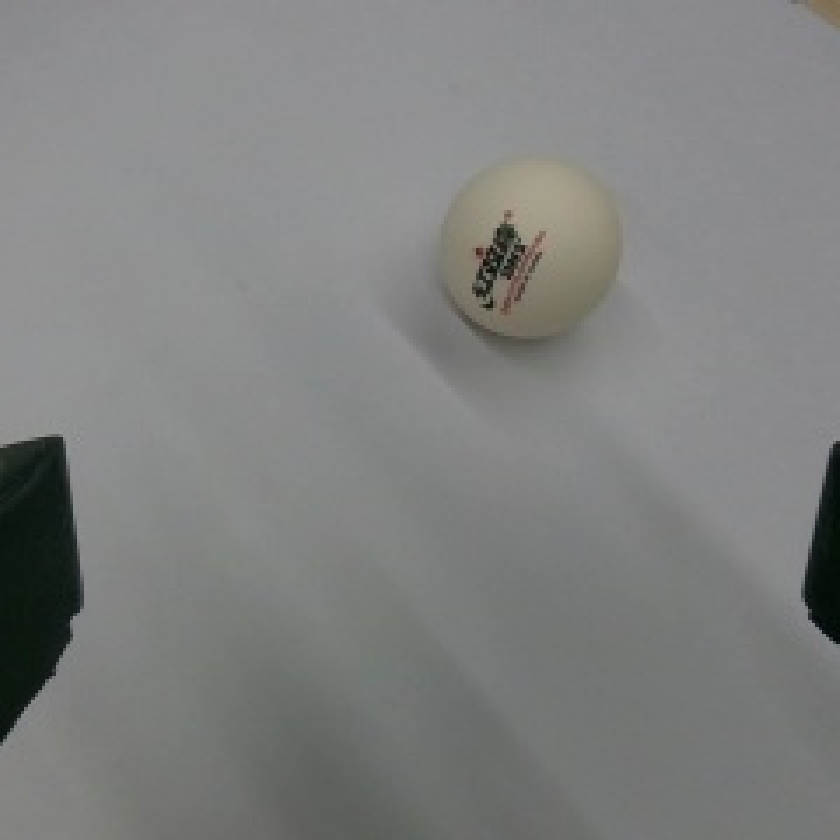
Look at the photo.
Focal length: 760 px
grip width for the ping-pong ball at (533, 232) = 0.037 m
